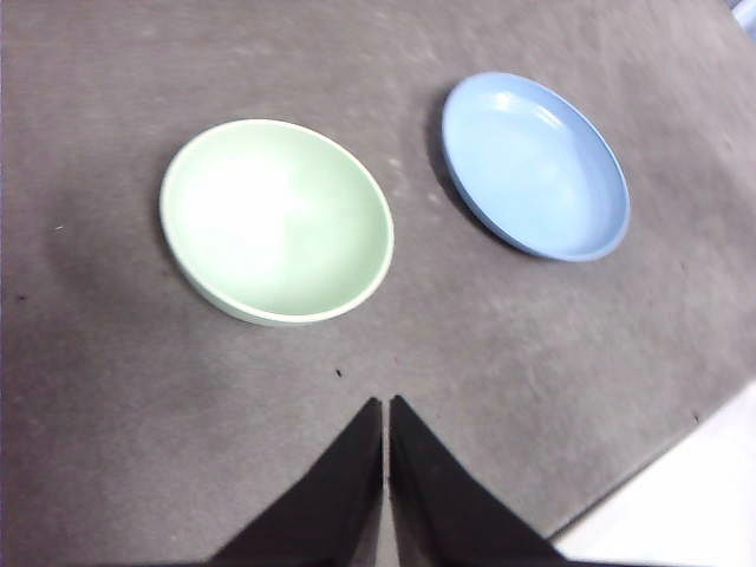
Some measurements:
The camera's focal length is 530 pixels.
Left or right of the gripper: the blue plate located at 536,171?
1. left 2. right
2. right
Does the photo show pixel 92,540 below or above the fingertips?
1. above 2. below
2. below
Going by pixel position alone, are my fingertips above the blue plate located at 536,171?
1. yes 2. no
2. no
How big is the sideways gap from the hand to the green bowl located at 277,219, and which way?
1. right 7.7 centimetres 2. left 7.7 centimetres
2. left 7.7 centimetres
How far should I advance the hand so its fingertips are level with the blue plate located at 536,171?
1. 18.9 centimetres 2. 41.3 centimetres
2. 41.3 centimetres
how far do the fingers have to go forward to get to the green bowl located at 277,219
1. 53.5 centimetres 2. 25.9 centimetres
2. 25.9 centimetres
